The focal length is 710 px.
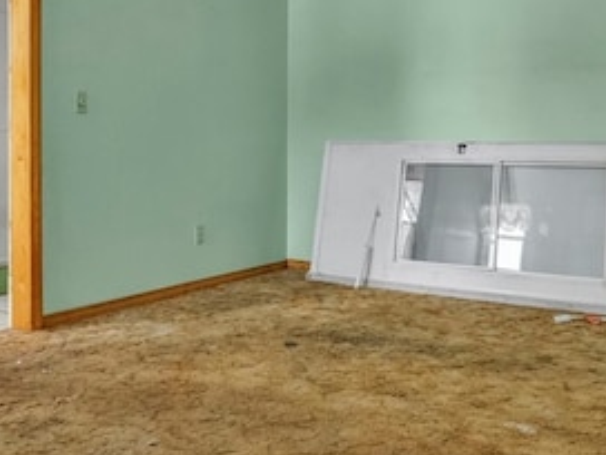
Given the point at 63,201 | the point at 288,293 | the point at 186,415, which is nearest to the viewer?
the point at 186,415

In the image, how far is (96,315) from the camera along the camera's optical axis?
12.7 feet

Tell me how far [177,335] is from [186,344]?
170mm

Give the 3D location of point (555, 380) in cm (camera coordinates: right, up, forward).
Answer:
(99, -59, 274)

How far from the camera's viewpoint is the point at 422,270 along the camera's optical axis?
444cm

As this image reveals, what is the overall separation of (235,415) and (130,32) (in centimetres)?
242

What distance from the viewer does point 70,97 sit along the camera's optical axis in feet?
12.0

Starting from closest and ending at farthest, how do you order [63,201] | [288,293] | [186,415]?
[186,415]
[63,201]
[288,293]

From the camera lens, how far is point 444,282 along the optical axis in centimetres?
434

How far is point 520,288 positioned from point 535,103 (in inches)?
44.2

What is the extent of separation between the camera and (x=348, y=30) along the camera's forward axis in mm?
4921

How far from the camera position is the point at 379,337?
3.39m

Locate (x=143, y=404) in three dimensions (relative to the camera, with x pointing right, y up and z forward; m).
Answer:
(-0.55, -0.61, 2.52)

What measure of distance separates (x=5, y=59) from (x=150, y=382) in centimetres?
272

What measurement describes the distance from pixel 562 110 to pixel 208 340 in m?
2.45

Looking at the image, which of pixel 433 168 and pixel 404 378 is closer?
pixel 404 378

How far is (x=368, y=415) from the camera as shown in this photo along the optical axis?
2.38 meters

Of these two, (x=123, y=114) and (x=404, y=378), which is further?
(x=123, y=114)

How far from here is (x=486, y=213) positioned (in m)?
4.28

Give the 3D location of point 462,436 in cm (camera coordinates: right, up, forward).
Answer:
(50, -64, 220)

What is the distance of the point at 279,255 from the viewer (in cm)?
522

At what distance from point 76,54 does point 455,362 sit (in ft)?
7.91
